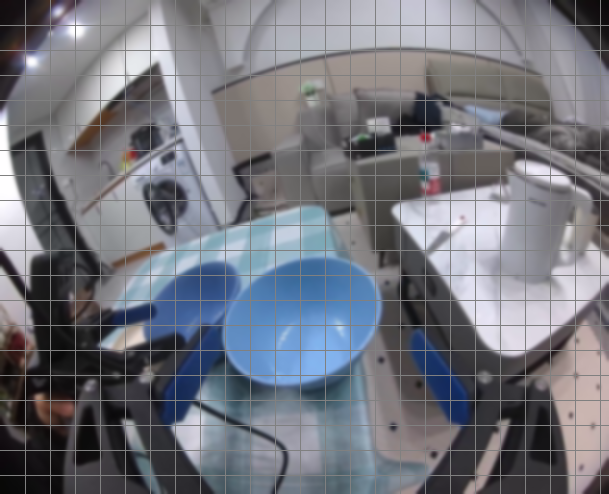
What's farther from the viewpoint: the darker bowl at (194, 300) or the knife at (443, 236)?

knife

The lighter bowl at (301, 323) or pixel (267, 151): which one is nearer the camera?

lighter bowl at (301, 323)

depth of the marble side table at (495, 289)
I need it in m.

0.364

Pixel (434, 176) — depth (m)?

0.615

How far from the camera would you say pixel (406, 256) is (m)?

0.672

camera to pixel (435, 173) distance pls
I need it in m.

0.611

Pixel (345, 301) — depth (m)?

0.280

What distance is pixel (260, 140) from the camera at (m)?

1.871

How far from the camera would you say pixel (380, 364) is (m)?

0.678

